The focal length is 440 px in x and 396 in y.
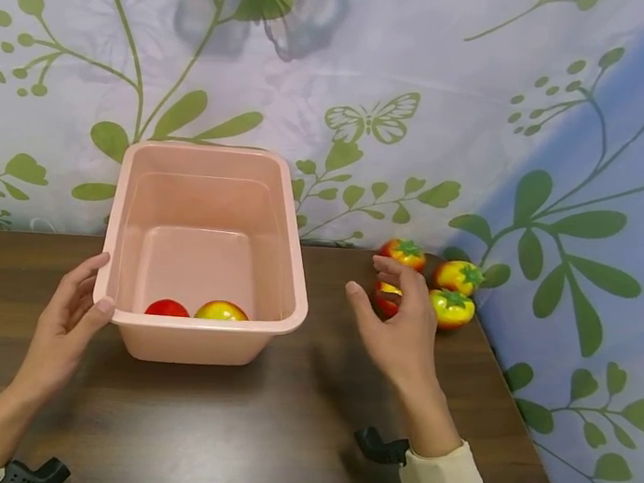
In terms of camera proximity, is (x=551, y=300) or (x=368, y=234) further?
(x=368, y=234)

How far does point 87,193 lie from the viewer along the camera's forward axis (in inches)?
24.07

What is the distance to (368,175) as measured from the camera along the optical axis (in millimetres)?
697

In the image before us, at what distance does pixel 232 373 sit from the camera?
1.884 ft

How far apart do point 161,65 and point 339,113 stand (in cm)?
23.1

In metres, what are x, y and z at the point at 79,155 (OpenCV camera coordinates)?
(-0.322, -0.132, 0.544)

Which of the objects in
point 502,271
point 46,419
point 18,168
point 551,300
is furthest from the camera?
point 502,271

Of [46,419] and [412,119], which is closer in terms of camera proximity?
[46,419]

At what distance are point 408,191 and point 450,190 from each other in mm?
57

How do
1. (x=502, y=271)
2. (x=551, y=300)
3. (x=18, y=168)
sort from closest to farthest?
(x=18, y=168)
(x=551, y=300)
(x=502, y=271)

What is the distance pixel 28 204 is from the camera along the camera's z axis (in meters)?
0.591

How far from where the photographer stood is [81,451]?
44.9 cm

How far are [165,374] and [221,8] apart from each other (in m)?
0.487

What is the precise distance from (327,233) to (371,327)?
31.3cm

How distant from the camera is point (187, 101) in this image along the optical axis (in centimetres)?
55.8

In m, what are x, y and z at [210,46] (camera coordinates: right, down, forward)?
(-0.133, -0.259, 0.531)

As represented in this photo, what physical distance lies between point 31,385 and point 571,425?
0.622 metres

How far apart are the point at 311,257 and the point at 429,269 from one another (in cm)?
21.3

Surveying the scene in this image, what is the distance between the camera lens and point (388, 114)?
24.16 inches

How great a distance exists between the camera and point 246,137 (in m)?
0.626

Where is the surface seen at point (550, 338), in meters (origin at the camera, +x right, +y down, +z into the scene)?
(0.292, 0.145, 0.658)

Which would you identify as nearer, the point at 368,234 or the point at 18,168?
the point at 18,168

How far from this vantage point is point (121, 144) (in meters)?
0.572
